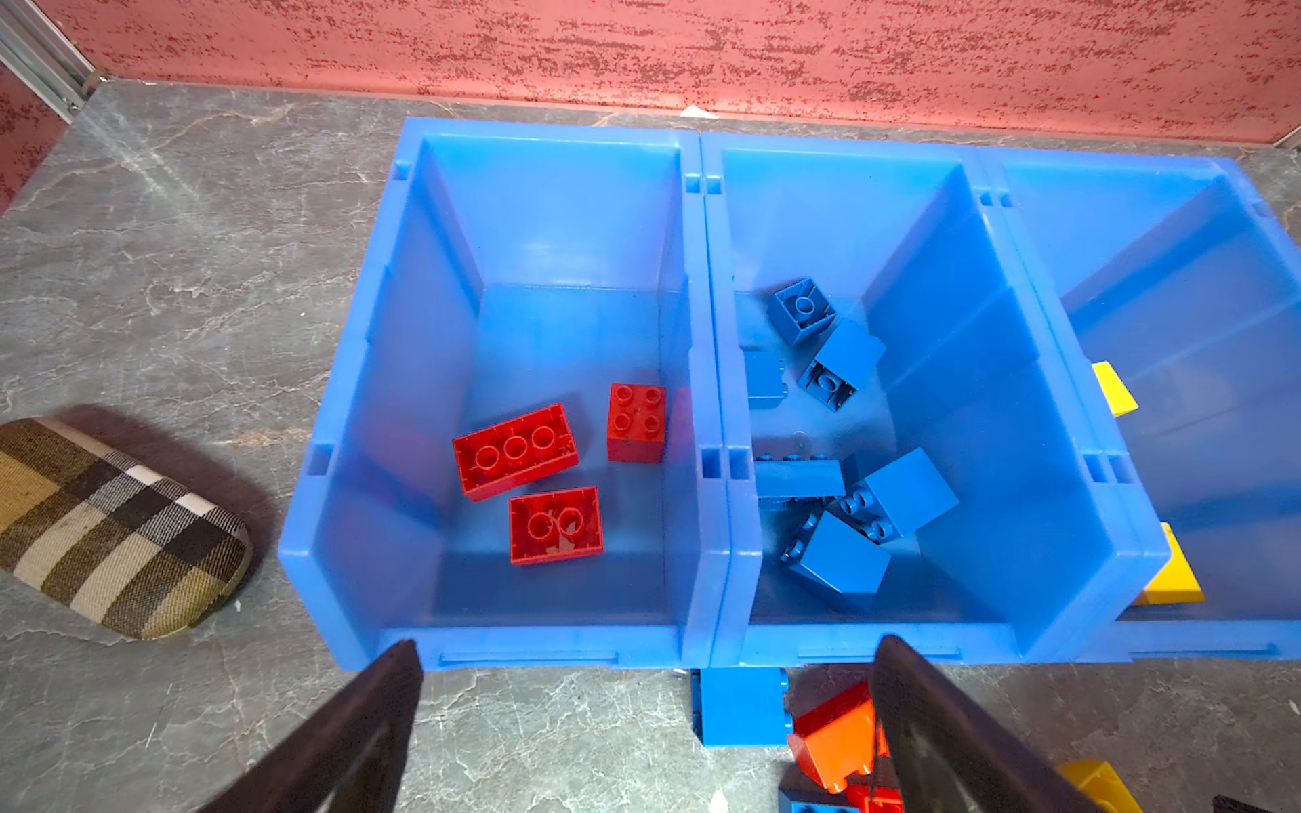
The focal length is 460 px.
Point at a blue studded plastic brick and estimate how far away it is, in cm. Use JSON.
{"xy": [801, 314], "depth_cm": 30.6}
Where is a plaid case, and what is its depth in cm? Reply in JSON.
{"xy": [115, 540], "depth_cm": 21.6}
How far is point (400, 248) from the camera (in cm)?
21.0
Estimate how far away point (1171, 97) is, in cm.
43.5
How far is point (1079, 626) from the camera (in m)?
0.186
